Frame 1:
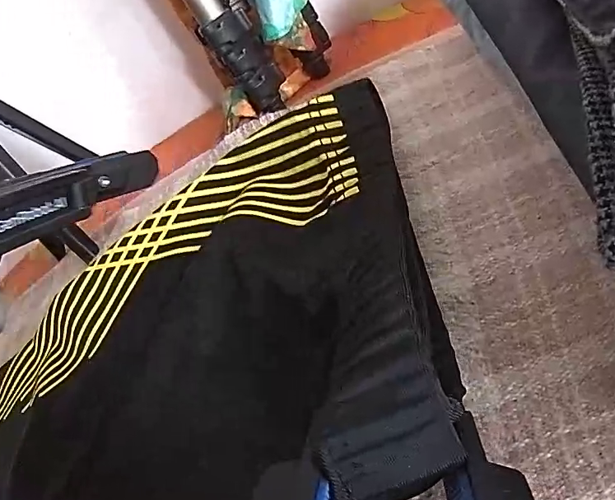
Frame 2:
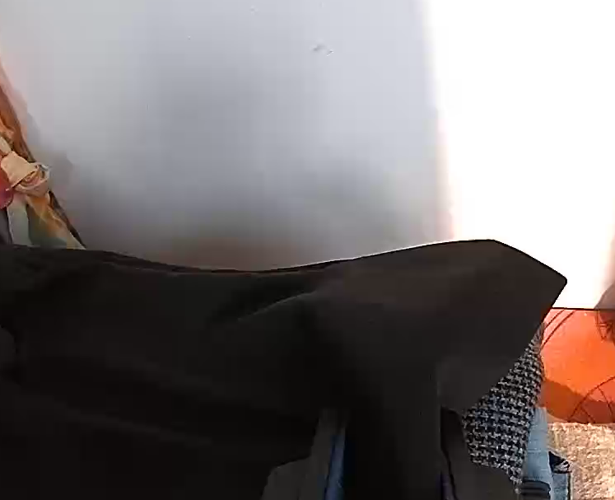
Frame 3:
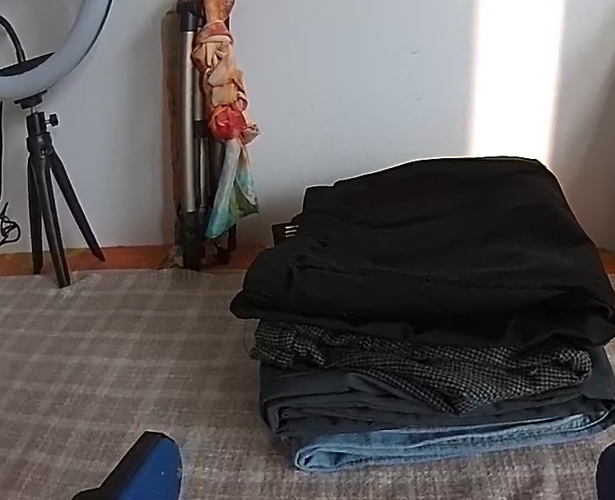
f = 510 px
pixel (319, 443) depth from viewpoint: 29.7 centimeters
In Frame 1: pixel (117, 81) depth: 37.6 centimeters
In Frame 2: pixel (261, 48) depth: 22.5 centimeters
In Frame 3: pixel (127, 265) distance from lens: 62.1 centimeters
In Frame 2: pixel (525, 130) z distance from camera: 21.3 centimeters
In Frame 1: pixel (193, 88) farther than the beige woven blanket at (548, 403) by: 27.1 centimeters
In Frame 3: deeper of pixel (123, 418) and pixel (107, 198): Pixel (107, 198)
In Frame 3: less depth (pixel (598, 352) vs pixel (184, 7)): Pixel (598, 352)
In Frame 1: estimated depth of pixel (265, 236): 19.8 centimeters
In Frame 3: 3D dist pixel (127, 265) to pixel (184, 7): 32.0 centimeters
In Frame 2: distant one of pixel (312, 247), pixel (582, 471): Pixel (312, 247)
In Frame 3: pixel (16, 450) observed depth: 32.6 centimeters
